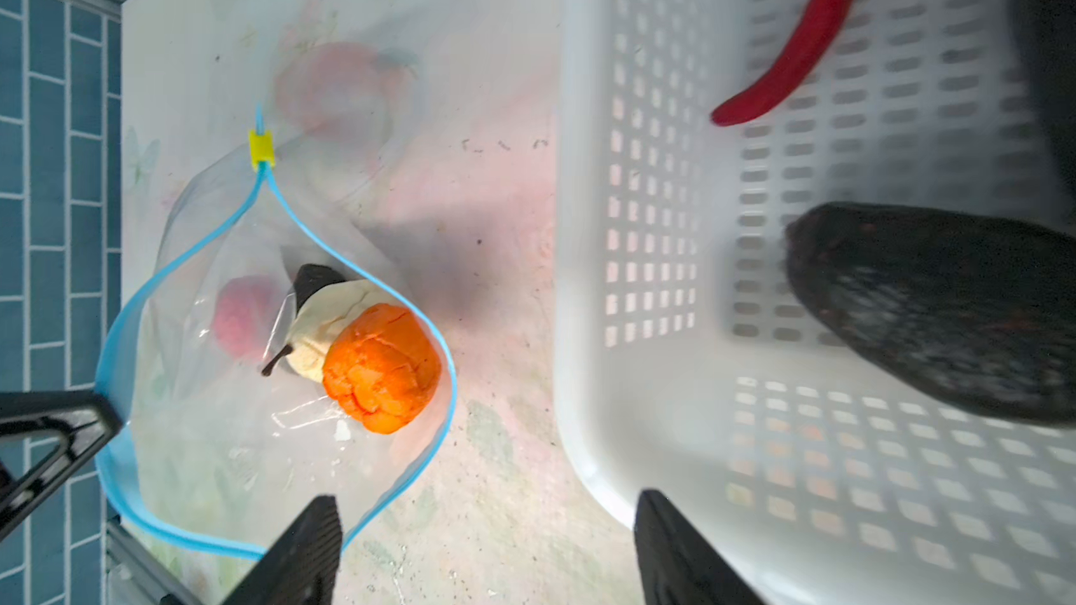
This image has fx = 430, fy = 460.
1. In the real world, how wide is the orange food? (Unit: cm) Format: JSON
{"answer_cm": 5.9}
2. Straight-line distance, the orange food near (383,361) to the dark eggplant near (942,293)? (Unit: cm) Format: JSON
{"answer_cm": 20.6}
